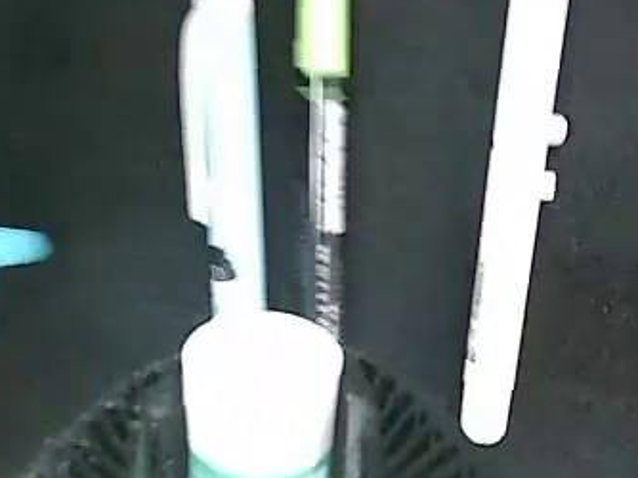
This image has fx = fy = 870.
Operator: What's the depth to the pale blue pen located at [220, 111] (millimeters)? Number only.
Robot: 188
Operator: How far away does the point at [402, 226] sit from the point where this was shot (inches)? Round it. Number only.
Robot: 8
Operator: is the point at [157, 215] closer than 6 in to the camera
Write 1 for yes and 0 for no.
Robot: 0
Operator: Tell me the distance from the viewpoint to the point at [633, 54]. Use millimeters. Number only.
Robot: 207
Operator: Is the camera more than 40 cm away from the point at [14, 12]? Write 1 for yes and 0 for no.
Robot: 0
